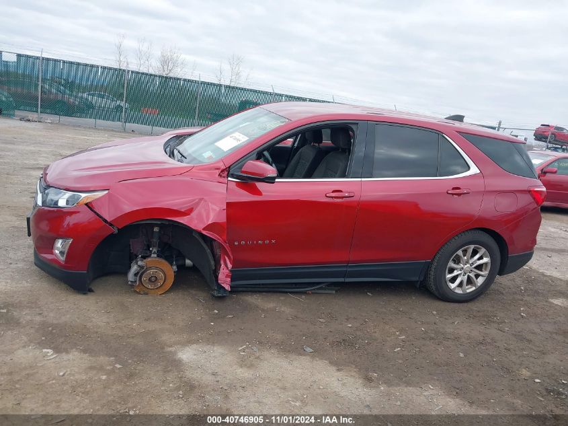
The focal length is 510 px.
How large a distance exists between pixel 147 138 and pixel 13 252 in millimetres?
1851

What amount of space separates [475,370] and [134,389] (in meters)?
2.54

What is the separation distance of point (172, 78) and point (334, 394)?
1849 centimetres

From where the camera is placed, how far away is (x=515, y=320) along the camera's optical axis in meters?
5.04

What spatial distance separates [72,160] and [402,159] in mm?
2991

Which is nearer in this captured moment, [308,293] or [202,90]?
[308,293]

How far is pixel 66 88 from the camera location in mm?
19484

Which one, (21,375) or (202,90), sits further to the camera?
(202,90)

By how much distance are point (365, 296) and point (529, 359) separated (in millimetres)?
1563

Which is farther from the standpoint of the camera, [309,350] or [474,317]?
[474,317]

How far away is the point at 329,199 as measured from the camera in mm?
4418

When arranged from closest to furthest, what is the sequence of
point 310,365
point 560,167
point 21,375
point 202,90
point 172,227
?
point 21,375, point 310,365, point 172,227, point 560,167, point 202,90

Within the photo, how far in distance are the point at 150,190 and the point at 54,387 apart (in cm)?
161

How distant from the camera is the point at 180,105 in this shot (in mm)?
20422

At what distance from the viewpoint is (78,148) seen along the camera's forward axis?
42.8ft

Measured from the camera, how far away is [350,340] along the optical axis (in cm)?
416

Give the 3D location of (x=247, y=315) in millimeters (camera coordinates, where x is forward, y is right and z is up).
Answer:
(4320, -308, -874)

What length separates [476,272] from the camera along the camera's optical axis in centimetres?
513

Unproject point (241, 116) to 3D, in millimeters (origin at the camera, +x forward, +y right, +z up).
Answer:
(5422, -451, 1032)

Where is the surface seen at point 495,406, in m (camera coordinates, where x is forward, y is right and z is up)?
(3.50, 1.46, -1.33)

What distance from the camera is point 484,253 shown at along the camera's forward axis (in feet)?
16.7

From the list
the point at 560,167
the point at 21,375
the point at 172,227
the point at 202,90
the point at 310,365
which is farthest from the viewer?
the point at 202,90

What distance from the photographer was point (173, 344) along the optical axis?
3.74m
